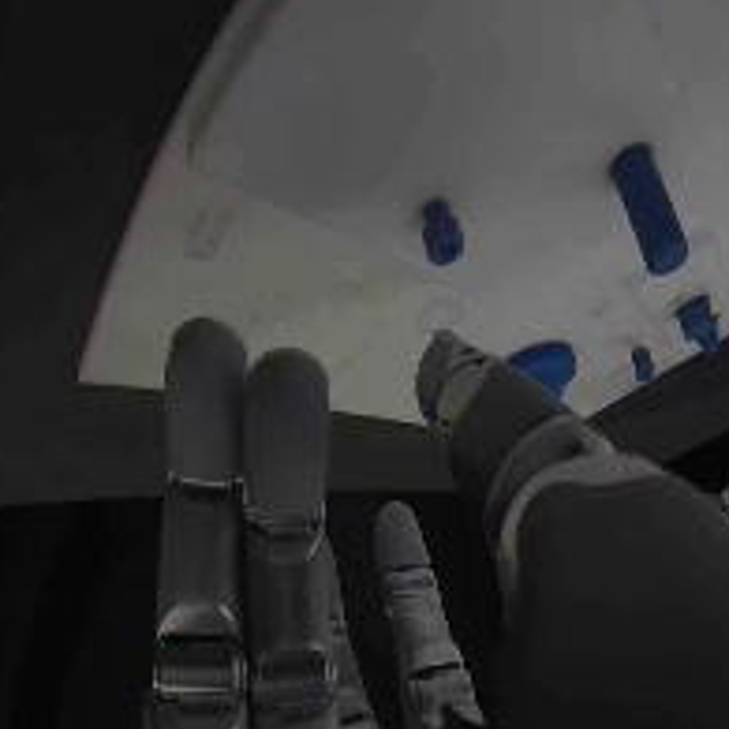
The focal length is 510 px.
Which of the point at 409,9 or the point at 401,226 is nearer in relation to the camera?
the point at 409,9

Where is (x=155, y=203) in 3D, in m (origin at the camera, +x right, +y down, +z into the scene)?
(-0.065, -0.042, 0.157)

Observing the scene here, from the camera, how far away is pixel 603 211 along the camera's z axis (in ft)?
0.61

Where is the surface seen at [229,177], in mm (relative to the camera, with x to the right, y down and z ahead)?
(-37, -41, 140)

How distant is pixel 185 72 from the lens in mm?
136

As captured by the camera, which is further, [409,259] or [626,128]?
[409,259]

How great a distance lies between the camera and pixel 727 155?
18.1 centimetres

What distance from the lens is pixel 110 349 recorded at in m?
0.20

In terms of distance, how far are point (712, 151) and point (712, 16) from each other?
6.5 cm

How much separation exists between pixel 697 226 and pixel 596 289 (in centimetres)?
6.1

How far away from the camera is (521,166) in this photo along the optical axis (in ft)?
0.53

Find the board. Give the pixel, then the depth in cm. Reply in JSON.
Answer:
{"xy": [506, 80], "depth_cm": 13.5}

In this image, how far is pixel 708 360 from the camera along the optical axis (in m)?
0.38

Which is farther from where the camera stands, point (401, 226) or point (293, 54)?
point (401, 226)

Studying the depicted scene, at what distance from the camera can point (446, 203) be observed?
0.555 ft

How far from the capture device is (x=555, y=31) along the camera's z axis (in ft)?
0.41

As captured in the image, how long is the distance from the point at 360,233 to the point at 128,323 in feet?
0.30

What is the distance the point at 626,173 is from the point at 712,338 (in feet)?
0.59
